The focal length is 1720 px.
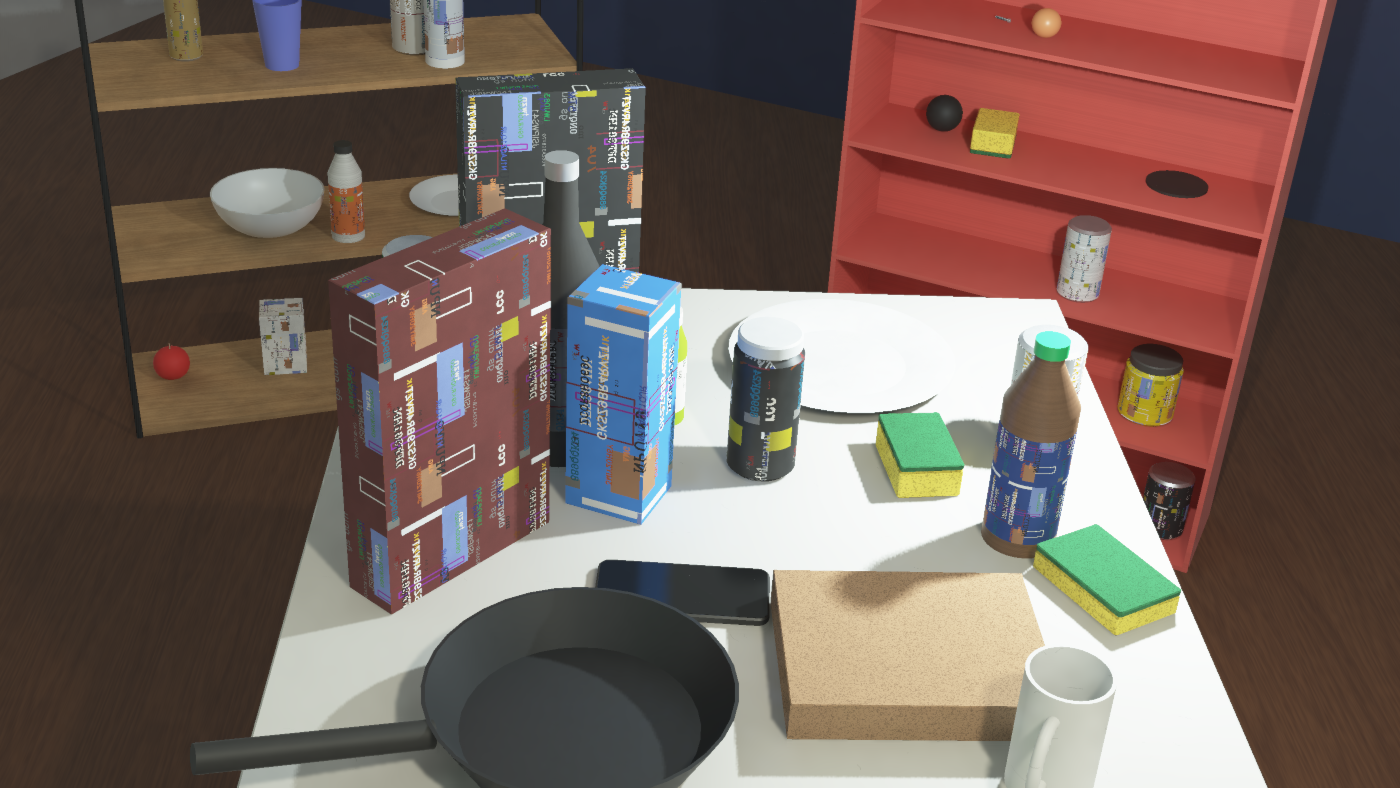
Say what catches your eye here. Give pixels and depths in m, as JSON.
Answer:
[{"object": "box", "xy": [621, 392], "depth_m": 1.497}, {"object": "bottle", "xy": [1032, 452], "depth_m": 1.488}]

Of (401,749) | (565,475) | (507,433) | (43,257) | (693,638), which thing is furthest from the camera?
(43,257)

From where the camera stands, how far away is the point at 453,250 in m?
1.36

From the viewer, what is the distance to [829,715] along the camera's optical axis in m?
1.32

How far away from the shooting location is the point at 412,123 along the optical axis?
4.17m

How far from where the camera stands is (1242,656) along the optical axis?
8.501 feet

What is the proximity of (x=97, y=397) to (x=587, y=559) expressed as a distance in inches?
71.74

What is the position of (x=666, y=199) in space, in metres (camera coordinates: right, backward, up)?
(-0.075, -3.874, 0.437)

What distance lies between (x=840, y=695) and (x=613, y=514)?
0.33 meters

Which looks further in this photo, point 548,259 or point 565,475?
point 565,475

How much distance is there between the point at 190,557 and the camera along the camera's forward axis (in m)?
2.67

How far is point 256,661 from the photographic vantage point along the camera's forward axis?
8.106 ft

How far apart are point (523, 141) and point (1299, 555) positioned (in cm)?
168.7

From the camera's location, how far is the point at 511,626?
1386mm

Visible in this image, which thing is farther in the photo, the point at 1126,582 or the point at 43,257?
the point at 43,257

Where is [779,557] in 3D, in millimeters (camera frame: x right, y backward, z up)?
(70, -1528, -145)

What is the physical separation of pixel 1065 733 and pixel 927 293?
69.72 inches

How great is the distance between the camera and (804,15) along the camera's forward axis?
4.25 m
